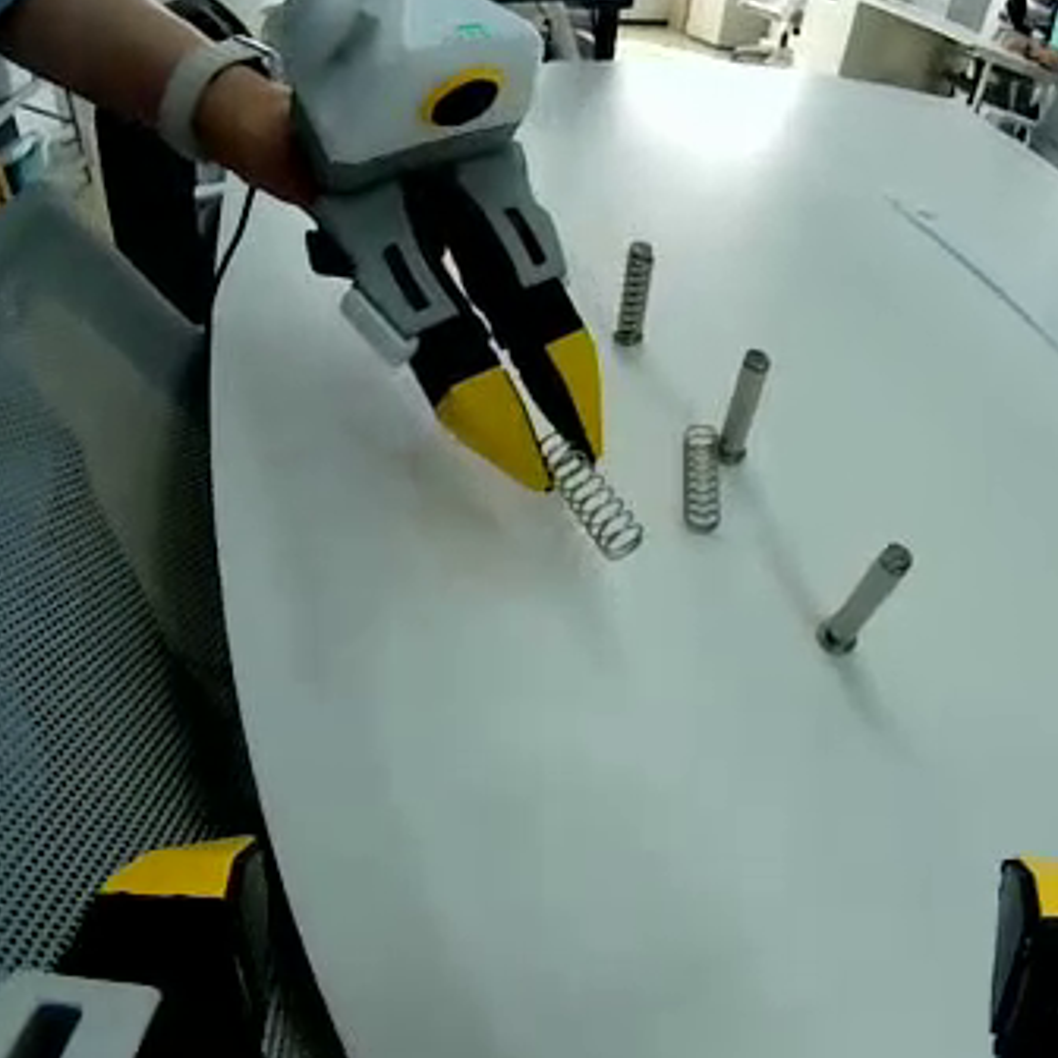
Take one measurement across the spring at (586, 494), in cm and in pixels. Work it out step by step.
True size ≈ 5.1 cm
Endpoints: (542, 439), (630, 549)
Apparent size = √((630 − 542)² + (549 − 439)²) = 141 px
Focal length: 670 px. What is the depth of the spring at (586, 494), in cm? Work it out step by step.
Distance from the camera = focal length × true size / apparent size = 670 × 5.1 / 141 = 24.2 cm
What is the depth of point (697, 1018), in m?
0.17
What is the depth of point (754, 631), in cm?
25.9
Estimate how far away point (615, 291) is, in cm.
38.0
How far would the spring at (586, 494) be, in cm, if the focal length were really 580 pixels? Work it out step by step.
Distance from the camera = focal length × true size / apparent size = 580 × 5.1 / 141 = 21.0 cm
